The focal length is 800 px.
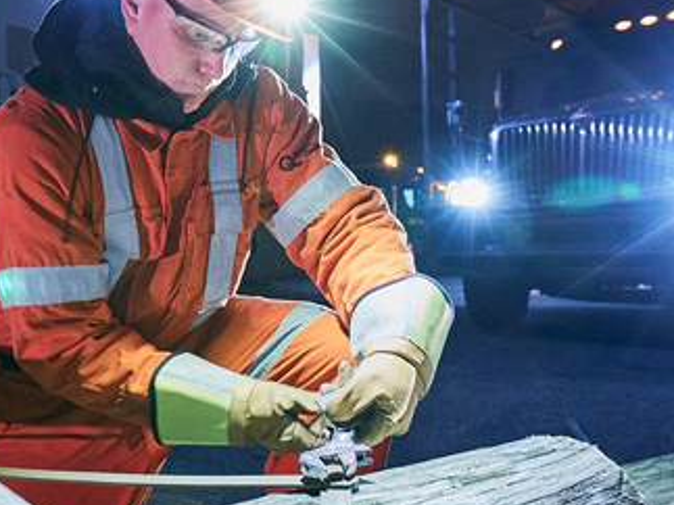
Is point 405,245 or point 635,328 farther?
point 635,328

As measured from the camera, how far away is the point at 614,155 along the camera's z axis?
20.8 ft

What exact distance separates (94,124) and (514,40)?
612 cm

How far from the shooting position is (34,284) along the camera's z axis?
1.48 m

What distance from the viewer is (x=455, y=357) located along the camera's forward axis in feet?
20.0

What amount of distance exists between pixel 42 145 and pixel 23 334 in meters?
0.38

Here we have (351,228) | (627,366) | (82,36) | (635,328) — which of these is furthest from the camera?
(635,328)

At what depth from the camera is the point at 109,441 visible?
1725mm

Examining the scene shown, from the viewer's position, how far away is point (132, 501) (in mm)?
1844

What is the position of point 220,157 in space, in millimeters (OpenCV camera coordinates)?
(-263, -212, 1753)

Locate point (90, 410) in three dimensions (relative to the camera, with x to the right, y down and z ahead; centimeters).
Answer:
(-53, 34, 165)

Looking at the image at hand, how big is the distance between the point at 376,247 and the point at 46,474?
34.2 inches

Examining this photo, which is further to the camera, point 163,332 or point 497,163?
point 497,163

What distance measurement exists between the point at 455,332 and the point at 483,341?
419 mm

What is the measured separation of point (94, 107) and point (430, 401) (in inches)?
140

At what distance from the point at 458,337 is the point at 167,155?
563 cm

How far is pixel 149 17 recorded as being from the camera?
153cm

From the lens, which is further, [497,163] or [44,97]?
[497,163]

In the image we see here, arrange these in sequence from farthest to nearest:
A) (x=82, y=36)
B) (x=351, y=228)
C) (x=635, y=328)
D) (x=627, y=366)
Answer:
(x=635, y=328), (x=627, y=366), (x=351, y=228), (x=82, y=36)

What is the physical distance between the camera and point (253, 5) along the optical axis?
1529mm

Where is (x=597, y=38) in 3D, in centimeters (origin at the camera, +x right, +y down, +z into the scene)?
(205, -174, 688)

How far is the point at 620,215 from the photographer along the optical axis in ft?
19.6

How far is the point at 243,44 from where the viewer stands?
1603 millimetres
